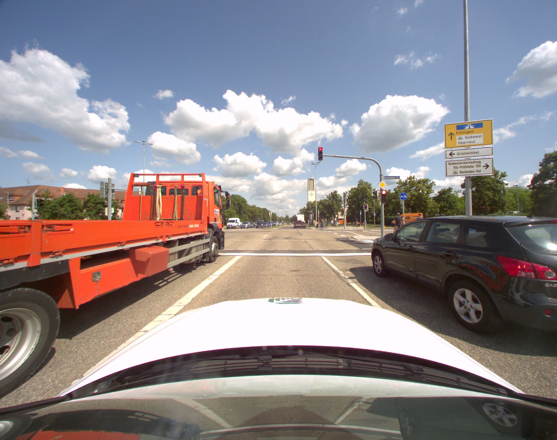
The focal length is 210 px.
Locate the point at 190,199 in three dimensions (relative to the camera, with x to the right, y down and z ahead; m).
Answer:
(-2.94, -0.62, 6.65)

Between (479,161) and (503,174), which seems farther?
(503,174)

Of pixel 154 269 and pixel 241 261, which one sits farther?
pixel 241 261

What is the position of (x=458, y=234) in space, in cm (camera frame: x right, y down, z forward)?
(272, 24, 323)

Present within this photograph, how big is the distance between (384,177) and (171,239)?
12770mm

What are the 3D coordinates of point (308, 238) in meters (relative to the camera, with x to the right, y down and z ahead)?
(2.02, 1.50, 16.25)

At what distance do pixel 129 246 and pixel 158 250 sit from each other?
816 millimetres

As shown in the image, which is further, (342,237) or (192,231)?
(342,237)

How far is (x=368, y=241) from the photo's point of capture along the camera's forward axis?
521 inches

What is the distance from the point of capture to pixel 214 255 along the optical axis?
24.9ft

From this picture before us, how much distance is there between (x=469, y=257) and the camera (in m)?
2.96

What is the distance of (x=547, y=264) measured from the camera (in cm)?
226

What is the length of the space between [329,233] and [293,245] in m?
9.17

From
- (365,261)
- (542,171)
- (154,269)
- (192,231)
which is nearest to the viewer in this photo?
(154,269)

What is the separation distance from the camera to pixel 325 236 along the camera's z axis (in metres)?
17.8

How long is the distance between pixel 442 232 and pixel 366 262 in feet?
11.8

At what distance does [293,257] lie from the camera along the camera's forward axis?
815cm

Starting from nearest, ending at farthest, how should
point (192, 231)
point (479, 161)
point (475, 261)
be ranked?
point (475, 261) < point (192, 231) < point (479, 161)

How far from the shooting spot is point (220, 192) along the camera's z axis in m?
8.51

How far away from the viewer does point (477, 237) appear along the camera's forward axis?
2867mm

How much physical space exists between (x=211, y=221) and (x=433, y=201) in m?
41.9

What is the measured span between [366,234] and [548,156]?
136ft

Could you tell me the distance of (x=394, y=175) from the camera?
13220 mm
